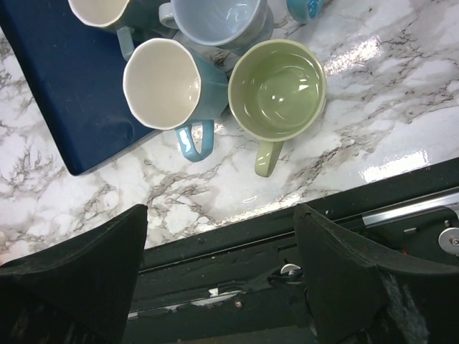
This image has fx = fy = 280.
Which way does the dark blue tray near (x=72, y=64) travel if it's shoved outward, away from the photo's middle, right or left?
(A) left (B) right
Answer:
(A) left
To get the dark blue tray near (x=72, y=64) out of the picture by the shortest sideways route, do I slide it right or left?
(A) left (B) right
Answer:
(A) left
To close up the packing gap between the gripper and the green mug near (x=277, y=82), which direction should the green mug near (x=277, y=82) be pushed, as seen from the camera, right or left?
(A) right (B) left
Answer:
(B) left
